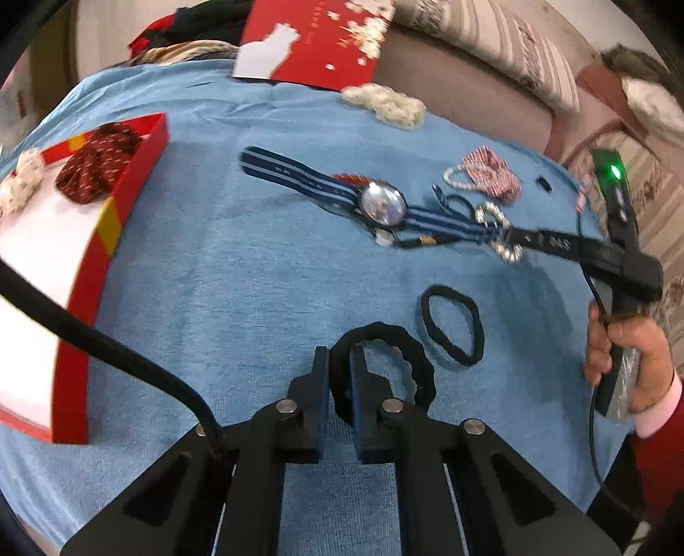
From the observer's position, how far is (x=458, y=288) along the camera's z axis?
0.18 metres

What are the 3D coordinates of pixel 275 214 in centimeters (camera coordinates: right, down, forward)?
(-4.4, -4.8, 16.9)

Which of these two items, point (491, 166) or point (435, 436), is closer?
point (435, 436)

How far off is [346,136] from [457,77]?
41.1 centimetres

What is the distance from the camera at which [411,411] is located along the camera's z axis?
2.91 inches

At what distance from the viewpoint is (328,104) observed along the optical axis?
300mm

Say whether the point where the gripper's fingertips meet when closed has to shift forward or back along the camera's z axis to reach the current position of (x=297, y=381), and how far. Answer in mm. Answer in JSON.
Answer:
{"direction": "back", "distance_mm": 35}

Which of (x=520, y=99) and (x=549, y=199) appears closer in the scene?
(x=549, y=199)

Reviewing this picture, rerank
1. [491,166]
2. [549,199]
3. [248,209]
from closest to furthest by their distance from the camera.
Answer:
[248,209] → [491,166] → [549,199]

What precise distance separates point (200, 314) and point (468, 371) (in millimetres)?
154

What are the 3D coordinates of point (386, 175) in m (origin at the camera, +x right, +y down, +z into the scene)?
(0.043, -0.102, 0.225)

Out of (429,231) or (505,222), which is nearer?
(429,231)

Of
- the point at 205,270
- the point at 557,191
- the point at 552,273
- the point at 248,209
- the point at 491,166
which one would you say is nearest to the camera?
the point at 205,270

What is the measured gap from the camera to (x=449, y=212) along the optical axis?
208 millimetres

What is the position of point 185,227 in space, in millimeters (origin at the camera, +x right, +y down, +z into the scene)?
(-100, -38, 146)

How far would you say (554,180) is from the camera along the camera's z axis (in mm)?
438

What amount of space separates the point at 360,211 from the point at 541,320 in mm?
185

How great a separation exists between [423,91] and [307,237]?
0.50 meters

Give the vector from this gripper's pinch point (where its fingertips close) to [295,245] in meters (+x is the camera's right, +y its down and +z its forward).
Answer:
(-0.027, -0.060, 0.028)

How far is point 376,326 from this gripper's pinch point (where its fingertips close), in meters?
0.02

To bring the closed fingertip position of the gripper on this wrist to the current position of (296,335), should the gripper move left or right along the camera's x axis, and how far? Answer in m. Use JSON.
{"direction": "left", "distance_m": 0.022}

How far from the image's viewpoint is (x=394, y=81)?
0.41 meters

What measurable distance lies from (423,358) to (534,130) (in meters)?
0.72

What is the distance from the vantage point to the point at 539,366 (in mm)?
155

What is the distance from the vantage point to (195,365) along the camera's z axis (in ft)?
0.34

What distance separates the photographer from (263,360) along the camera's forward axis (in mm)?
116

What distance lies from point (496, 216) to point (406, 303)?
176 millimetres
